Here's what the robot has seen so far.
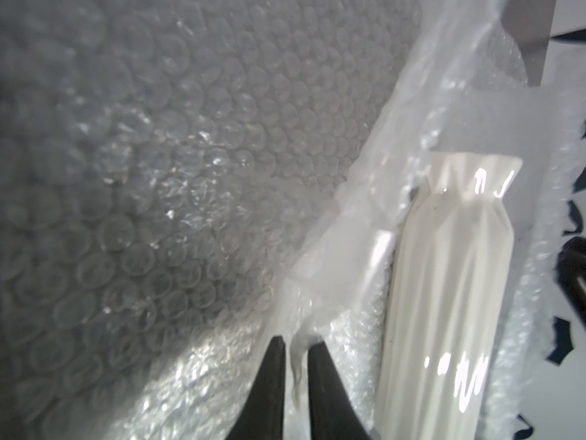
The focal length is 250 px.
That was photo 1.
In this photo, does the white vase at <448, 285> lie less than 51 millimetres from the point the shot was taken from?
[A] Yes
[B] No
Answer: [B] No
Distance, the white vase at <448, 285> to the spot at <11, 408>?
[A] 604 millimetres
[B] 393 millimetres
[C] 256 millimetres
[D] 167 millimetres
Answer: [D] 167 millimetres
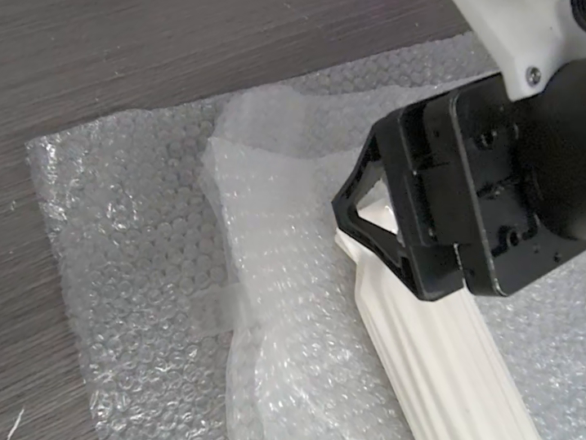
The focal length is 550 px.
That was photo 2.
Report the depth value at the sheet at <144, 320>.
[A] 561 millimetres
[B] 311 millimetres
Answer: [B] 311 millimetres
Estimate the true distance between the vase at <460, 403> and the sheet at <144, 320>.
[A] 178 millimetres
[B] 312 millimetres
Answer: [A] 178 millimetres
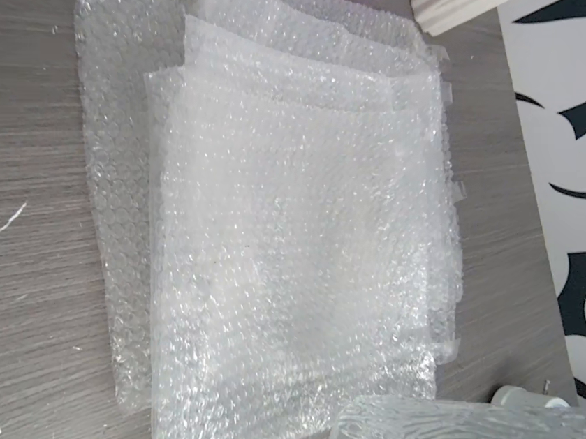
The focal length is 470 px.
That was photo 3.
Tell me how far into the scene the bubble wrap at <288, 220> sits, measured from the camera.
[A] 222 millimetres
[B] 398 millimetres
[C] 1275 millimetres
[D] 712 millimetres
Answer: [B] 398 millimetres
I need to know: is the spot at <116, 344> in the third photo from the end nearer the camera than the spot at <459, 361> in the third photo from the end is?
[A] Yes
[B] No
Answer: [A] Yes
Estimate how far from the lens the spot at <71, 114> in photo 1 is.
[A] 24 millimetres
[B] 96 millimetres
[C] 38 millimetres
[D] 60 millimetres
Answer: [D] 60 millimetres
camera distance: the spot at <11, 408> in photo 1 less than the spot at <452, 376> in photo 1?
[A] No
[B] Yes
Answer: [B] Yes
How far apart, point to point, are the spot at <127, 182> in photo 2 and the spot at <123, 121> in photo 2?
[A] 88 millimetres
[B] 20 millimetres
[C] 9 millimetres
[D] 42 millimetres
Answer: [D] 42 millimetres
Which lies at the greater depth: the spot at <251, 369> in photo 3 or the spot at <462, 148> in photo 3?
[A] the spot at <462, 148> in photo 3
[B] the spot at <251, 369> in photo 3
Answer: [A] the spot at <462, 148> in photo 3
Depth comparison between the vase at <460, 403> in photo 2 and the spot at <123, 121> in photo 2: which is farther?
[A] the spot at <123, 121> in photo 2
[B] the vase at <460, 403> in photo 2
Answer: [A] the spot at <123, 121> in photo 2
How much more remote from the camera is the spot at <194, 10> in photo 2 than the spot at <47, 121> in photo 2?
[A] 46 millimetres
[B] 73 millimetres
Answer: [B] 73 millimetres
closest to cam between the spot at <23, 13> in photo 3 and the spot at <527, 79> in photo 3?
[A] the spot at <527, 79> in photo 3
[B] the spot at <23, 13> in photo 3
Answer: [B] the spot at <23, 13> in photo 3
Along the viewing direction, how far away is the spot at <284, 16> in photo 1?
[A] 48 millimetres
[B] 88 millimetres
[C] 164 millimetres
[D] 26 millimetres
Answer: [B] 88 millimetres
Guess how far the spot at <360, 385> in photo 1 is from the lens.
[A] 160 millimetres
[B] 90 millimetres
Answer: [A] 160 millimetres
